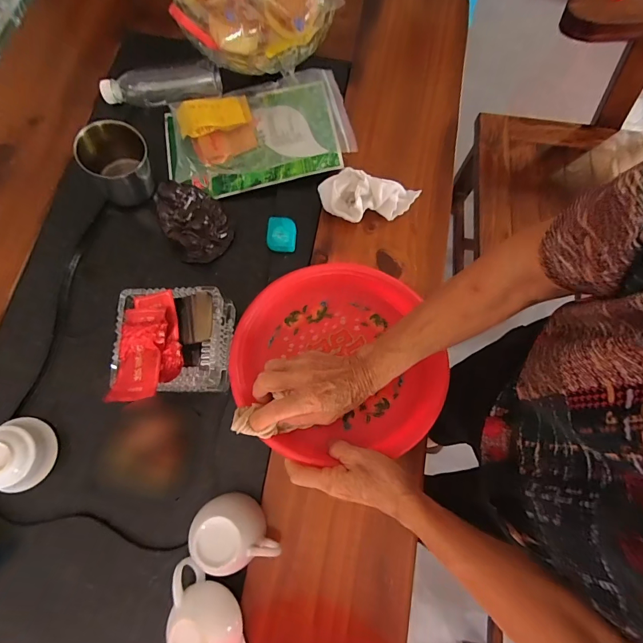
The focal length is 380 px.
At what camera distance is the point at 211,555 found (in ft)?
1.241

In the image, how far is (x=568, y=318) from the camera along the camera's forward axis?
12.32 inches

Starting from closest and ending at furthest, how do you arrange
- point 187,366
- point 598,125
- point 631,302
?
point 631,302 < point 187,366 < point 598,125

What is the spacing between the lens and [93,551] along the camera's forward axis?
444 mm

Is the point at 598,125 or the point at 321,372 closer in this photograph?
the point at 321,372

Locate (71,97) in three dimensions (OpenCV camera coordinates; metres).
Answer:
(-0.390, -0.350, 0.588)

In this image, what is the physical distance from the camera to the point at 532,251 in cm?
31.7

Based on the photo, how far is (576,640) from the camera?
269 mm

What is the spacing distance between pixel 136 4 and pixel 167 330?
63.9 cm

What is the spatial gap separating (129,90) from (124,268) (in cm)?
29.2

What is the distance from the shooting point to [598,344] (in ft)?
0.789

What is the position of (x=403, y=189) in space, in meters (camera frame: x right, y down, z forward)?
(0.117, -0.190, 0.542)

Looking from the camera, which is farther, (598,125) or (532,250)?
(598,125)

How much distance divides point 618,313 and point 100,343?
559 millimetres

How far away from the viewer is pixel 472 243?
120.9 centimetres

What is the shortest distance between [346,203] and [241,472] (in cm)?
39.0

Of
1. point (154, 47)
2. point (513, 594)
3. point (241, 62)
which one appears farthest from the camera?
point (154, 47)

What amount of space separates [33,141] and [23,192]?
0.082 meters

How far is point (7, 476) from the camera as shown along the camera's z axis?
43.7 centimetres

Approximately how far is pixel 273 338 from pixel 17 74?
25.57 inches

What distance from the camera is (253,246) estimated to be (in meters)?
0.552

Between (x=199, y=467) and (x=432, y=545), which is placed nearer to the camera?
(x=432, y=545)

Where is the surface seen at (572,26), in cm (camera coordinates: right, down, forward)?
(51.0, -60.1, 76.6)
